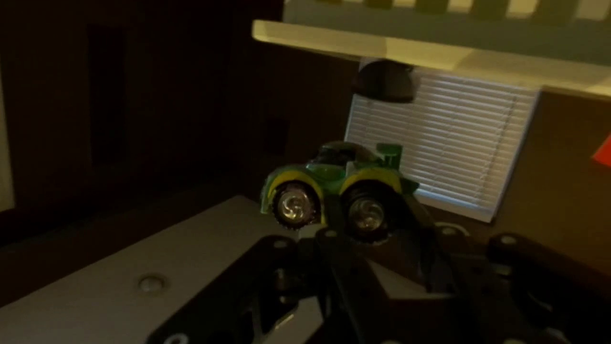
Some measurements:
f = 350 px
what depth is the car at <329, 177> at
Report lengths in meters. 0.172 m
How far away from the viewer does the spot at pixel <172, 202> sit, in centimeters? 248.1 cm
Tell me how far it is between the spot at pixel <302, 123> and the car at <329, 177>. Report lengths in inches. 97.6 in
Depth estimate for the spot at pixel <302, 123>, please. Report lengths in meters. 2.622 m
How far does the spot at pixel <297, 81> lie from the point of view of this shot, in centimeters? 254.5 cm
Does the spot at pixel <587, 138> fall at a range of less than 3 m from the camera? Yes
